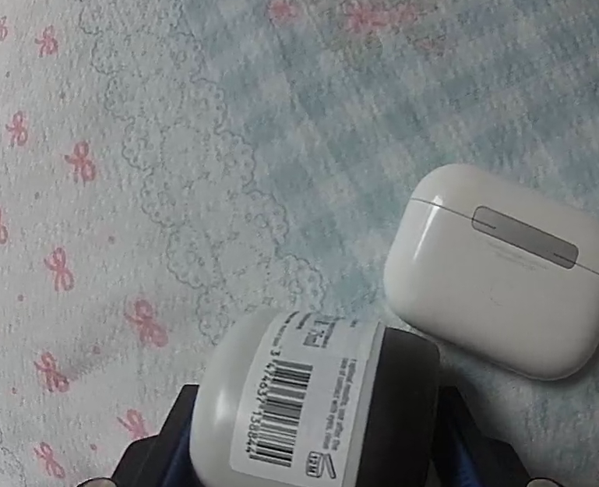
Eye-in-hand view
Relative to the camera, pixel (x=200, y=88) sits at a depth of 14.2cm.
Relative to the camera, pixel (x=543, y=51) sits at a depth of 11.6cm.
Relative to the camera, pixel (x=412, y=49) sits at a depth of 12.6cm.
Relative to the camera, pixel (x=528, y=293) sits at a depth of 9.9cm.
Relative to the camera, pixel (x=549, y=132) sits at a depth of 11.5cm.
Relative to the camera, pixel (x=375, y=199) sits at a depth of 12.6cm.
